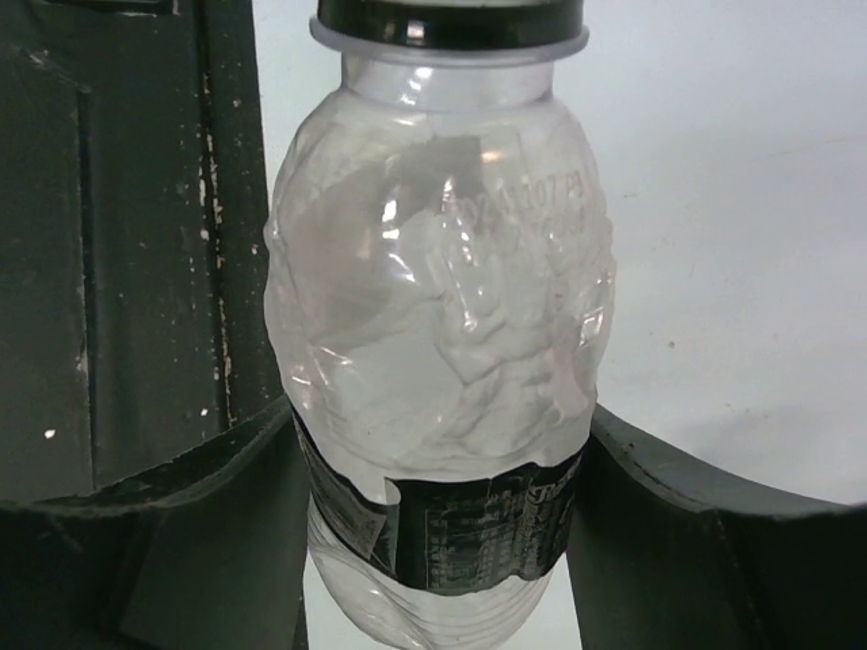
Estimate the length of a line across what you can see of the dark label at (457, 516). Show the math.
Actual size ≈ 5.0 cm
Endpoints: (314, 498), (568, 531)
Size in pixels = sqrt((568 - 314)^2 + (531 - 498)^2) = 256 px
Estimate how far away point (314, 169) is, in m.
0.073
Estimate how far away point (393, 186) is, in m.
0.067
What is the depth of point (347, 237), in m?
0.070
